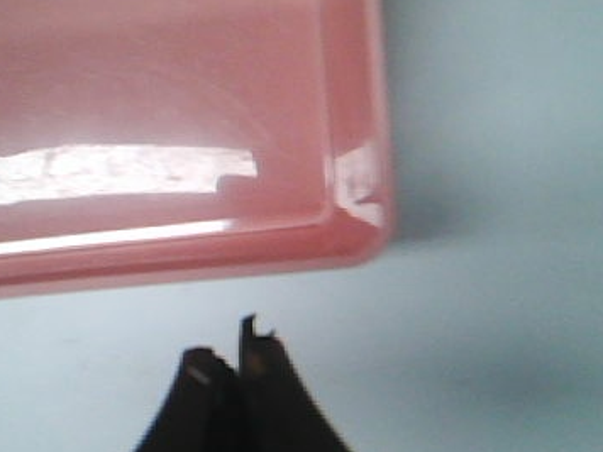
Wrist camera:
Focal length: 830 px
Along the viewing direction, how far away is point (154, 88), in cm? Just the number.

34.0

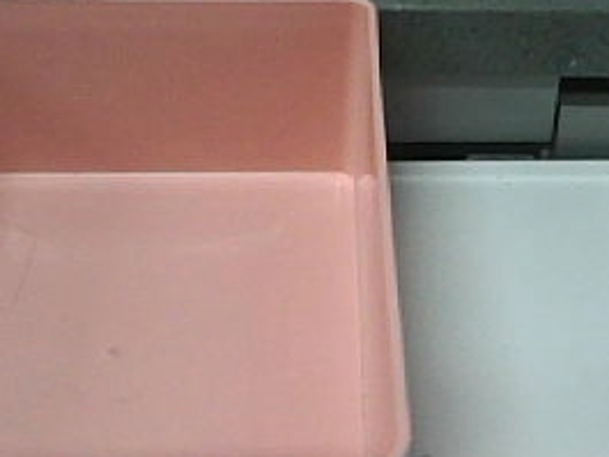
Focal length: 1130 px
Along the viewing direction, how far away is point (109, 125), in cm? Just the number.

60.8

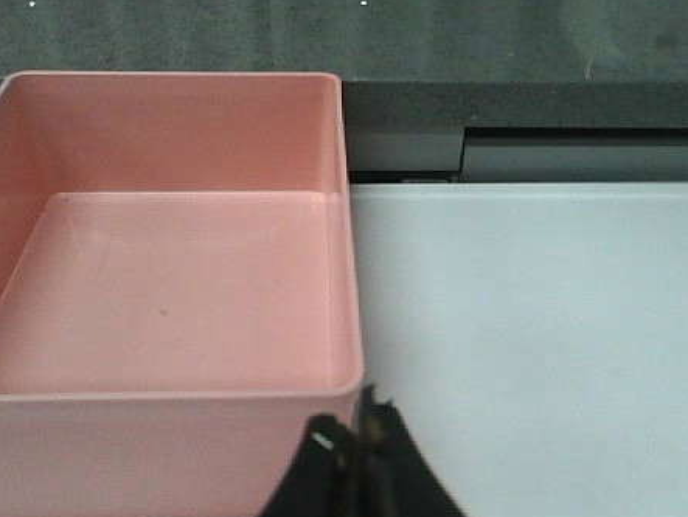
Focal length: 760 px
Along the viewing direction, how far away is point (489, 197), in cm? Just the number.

62.5

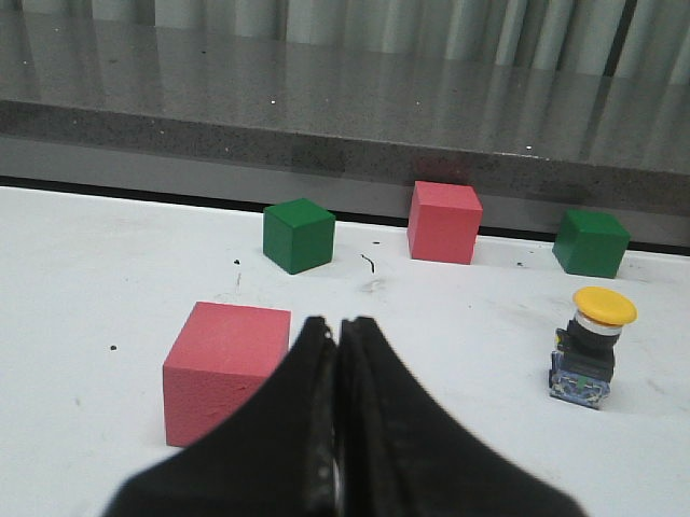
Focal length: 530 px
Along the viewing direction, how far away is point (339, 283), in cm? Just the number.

47.3

